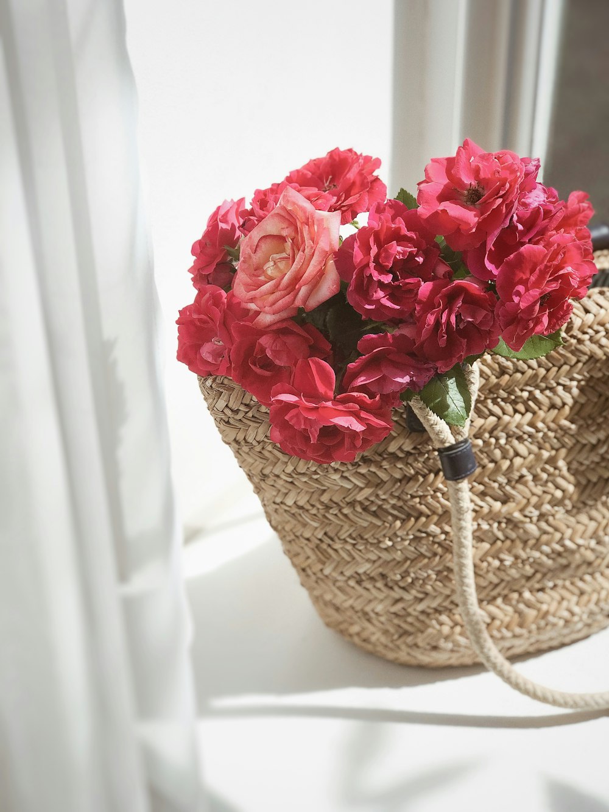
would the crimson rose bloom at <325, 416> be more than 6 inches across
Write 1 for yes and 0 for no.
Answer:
0
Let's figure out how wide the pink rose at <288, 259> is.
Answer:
3.5 inches
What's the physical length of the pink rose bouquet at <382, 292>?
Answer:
11.4 inches
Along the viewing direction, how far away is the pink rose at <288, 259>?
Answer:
29.0 inches
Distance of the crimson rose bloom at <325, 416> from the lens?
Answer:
28.1 inches
